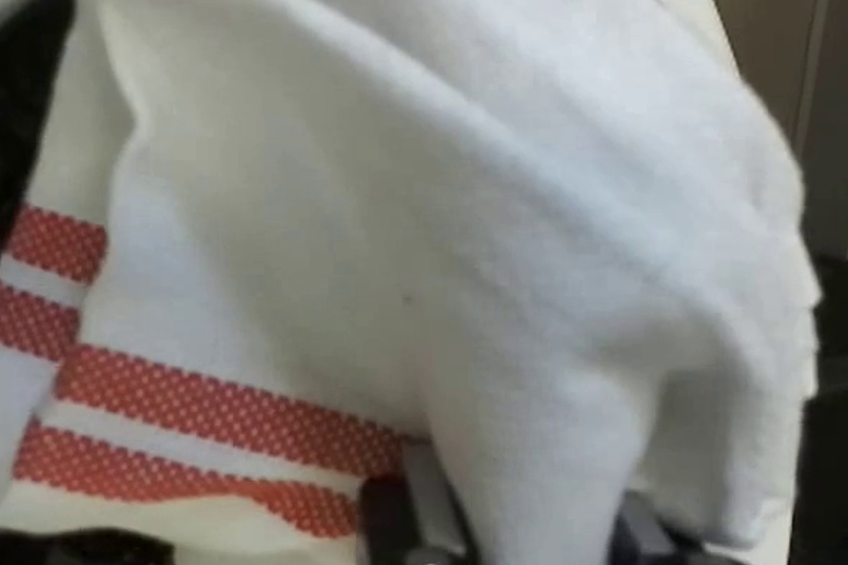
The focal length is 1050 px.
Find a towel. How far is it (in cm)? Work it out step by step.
Position in the image: (408, 219)
Endpoints: (42, 150), (814, 379)
Apparent size = √((814 − 42)² + (379 − 150)²) = 805 px
Real size ≈ 11.7 cm
Distance = focal length × real size / apparent size = 1050 × 11.7 / 805 = 15.3 cm
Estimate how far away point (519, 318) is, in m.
0.137
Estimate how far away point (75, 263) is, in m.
0.161
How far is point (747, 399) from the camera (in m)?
0.140
